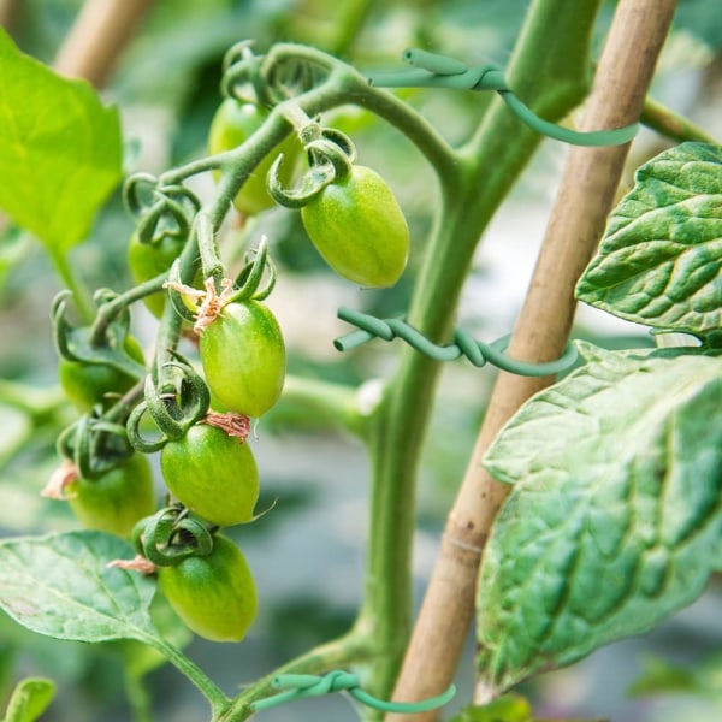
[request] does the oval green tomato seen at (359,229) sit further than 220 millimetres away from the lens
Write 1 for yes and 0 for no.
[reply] 1
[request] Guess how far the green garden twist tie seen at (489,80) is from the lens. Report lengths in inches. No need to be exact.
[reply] 17 inches.
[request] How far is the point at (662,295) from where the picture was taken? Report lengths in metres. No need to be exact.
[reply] 0.39 metres.
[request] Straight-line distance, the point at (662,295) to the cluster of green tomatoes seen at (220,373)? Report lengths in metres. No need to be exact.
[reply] 0.12 metres.
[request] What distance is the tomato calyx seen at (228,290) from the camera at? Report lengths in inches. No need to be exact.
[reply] 14 inches.
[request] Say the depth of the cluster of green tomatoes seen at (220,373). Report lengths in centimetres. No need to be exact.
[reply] 36 centimetres.
